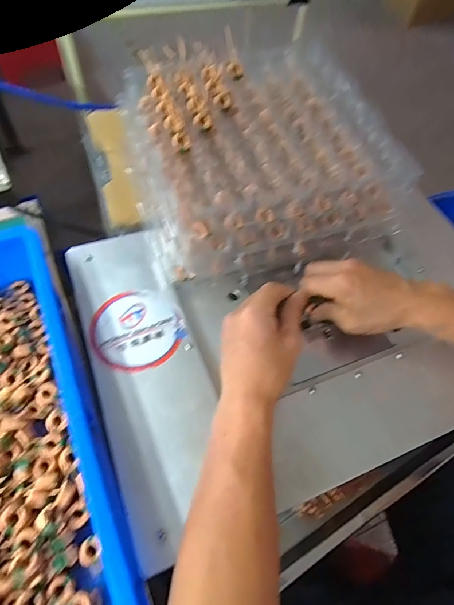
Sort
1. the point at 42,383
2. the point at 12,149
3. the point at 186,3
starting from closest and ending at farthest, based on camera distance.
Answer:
the point at 42,383
the point at 186,3
the point at 12,149

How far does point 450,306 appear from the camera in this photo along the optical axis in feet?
1.182

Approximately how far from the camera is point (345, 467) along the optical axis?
340 mm

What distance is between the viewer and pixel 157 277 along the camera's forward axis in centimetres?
42.9

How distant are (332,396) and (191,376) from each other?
14.2 cm

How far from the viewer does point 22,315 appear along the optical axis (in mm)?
413

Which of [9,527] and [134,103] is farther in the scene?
[134,103]

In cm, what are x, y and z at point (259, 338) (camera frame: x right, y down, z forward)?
(2.9, 3.2, 32.7)

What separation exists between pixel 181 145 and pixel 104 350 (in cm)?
24.5

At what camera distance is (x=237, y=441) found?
11.57 inches

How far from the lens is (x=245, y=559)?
25.1 centimetres

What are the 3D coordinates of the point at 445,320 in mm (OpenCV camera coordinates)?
(211, 17, 354)

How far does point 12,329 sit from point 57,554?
0.225 meters

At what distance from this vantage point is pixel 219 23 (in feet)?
4.472

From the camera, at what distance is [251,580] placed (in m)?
0.245

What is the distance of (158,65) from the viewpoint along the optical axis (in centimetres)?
47.9

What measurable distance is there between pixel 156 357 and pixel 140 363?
17 millimetres

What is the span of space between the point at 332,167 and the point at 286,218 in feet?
0.274

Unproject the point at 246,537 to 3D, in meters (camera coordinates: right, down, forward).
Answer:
(0.014, 0.166, 0.260)

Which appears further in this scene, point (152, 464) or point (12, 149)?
point (12, 149)

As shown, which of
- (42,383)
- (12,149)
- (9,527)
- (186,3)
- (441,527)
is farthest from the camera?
(12,149)

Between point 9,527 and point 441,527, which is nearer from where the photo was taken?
point 9,527
